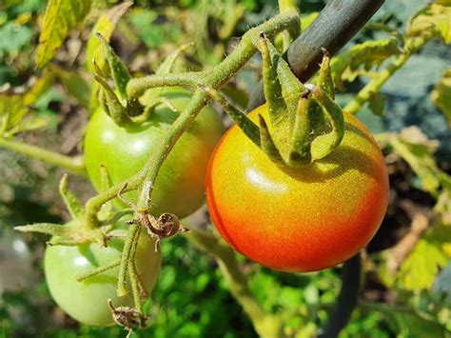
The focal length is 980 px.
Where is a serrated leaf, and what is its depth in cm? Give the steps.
Position in the image: (362, 59)
Edge pixels: (333, 74), (397, 41)
Size in pixels = √((397 - 333)² + (74 - 41)²) = 72 px
True size ≈ 2.5 cm
Depth = focal length × true size / size in pixels = 980 × 2.5 / 72 = 34.0 cm
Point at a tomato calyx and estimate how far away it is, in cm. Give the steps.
Position in the image: (294, 113)
Edge pixels: (264, 34), (308, 165)
Size in pixels = √((308 - 264)² + (165 - 34)²) = 138 px
True size ≈ 3.8 cm
Depth = focal length × true size / size in pixels = 980 × 3.8 / 138 = 27.0 cm
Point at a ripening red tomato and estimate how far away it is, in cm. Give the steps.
Position in the image: (297, 201)
Edge pixels: (207, 203), (386, 199)
Size in pixels = √((386 - 207)² + (203 - 199)²) = 179 px
True size ≈ 5.2 cm
Depth = focal length × true size / size in pixels = 980 × 5.2 / 179 = 28.5 cm
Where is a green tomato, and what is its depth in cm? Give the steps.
Position in the image: (141, 147)
Edge pixels: (85, 146), (207, 159)
Size in pixels = √((207 - 85)² + (159 - 146)²) = 123 px
True size ≈ 4.1 cm
Depth = focal length × true size / size in pixels = 980 × 4.1 / 123 = 32.7 cm
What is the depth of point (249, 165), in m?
0.282
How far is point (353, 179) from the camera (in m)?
0.279
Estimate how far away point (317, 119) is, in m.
0.274
